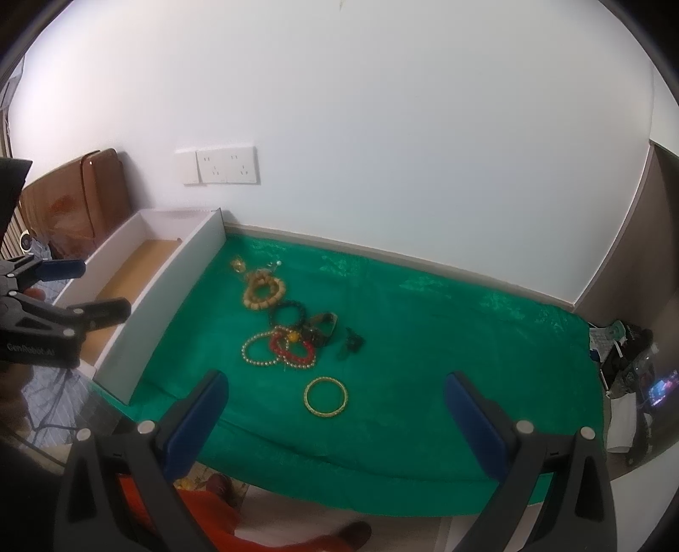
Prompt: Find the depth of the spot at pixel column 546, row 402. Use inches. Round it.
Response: 14 in

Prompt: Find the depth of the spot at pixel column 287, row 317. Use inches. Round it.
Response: 19 in

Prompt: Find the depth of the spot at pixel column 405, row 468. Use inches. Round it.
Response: 12 in

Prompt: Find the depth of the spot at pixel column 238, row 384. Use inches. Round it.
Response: 15 in

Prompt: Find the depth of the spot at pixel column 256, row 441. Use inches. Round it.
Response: 13 in

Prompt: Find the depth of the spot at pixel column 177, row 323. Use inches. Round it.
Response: 18 in

